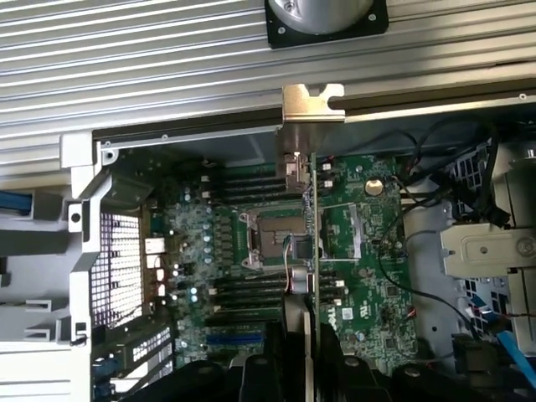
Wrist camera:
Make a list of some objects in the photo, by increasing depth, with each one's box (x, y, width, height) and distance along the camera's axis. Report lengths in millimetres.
1. black cable: [406, 115, 94, 94]; 285 mm
2. black cable: [345, 129, 73, 24]; 313 mm
3. black cable: [378, 192, 102, 148]; 350 mm
4. black cable: [404, 135, 80, 51]; 360 mm
5. black cable: [392, 314, 62, 50]; 370 mm

